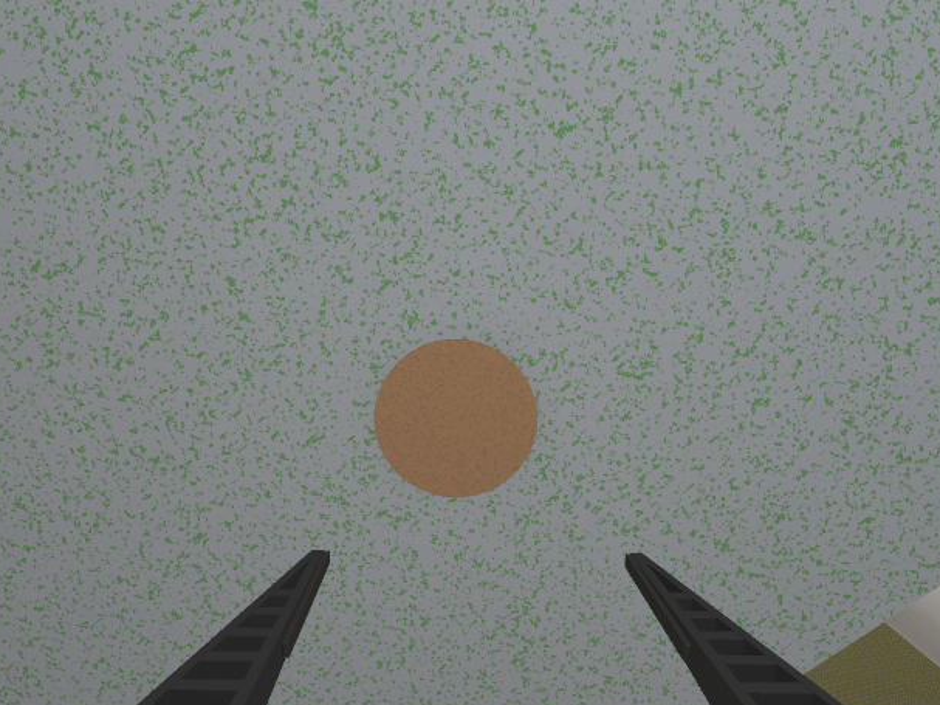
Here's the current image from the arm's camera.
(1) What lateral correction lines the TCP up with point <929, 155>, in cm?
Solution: right by 26.1 cm
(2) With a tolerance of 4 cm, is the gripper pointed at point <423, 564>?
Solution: no
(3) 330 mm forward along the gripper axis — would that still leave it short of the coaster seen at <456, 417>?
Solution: no
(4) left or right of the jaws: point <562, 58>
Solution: right
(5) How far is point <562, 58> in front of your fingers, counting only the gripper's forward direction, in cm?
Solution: 15.8 cm
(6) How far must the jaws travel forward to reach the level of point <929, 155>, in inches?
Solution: 6.0 in
